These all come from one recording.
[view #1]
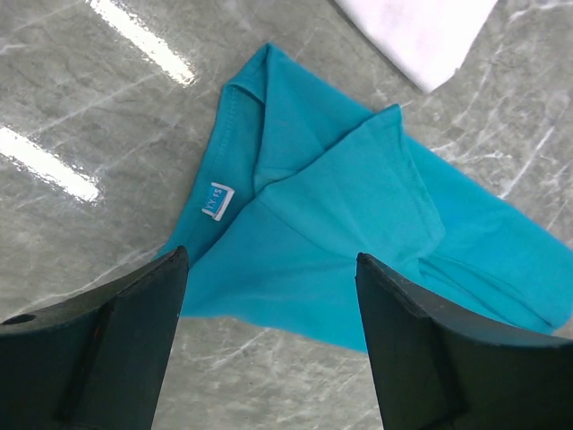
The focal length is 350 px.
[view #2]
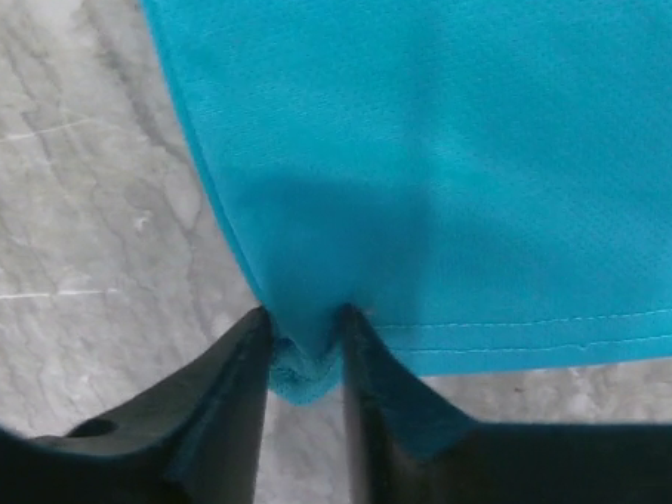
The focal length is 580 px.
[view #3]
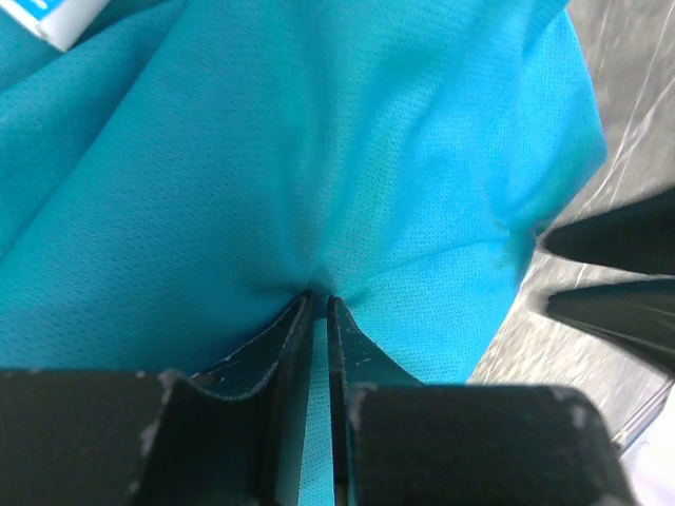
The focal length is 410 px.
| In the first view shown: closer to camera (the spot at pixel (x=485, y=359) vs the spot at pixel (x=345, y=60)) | spot at pixel (x=485, y=359) |
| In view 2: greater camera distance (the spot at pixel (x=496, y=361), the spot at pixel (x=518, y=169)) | spot at pixel (x=496, y=361) |
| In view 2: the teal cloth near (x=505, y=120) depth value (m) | 0.119 |
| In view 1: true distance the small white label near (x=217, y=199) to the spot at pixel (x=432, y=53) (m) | 0.207 |
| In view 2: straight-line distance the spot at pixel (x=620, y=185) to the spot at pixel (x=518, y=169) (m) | 0.023 |
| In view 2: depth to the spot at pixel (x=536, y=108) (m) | 0.118 |
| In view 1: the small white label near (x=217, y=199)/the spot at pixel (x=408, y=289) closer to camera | spot at pixel (x=408, y=289) |
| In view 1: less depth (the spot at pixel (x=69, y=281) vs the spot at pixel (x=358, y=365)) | spot at pixel (x=69, y=281) |
